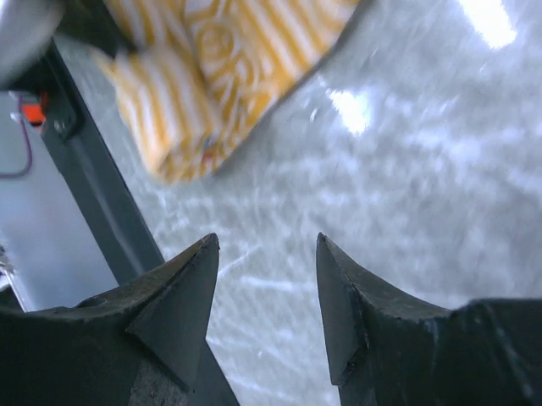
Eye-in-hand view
Does reaching the striped towel near (218, 59) mean moving the hand left or right? left
Looking down the gripper's axis, how far ahead of the tips is the striped towel near (218, 59)? Say it as you would aloud. one hundred seventy-four millimetres
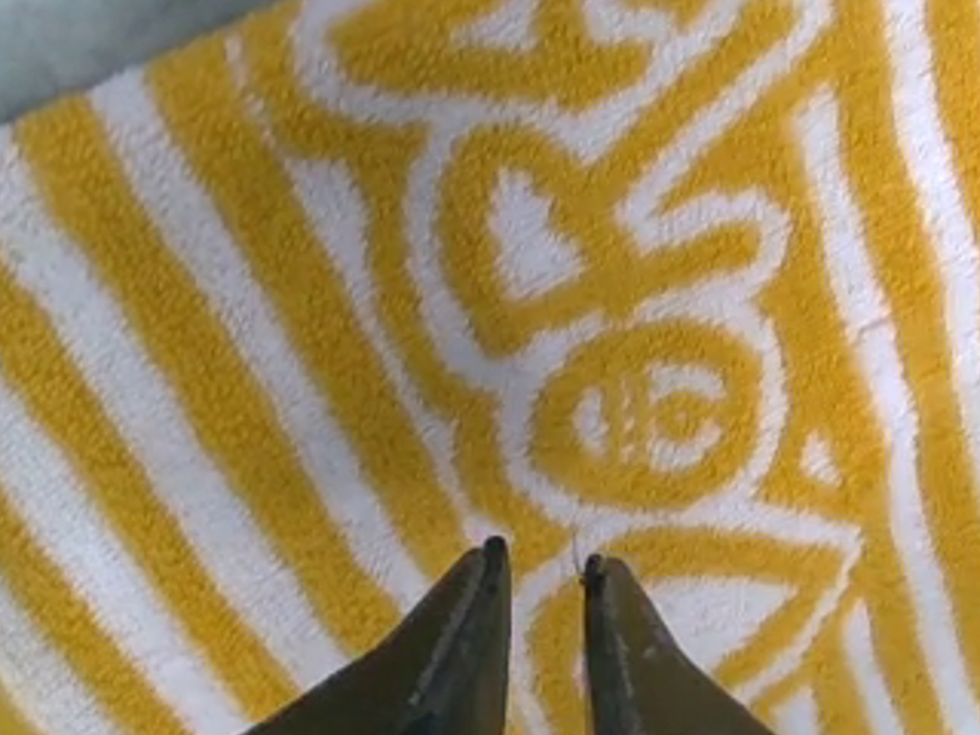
Does reaching the striped towel near (941, 212) mean moving the hand left or right? right
Looking down the gripper's axis, how far ahead of the tips is the striped towel near (941, 212)? Say it as you would aloud. fifty-nine millimetres
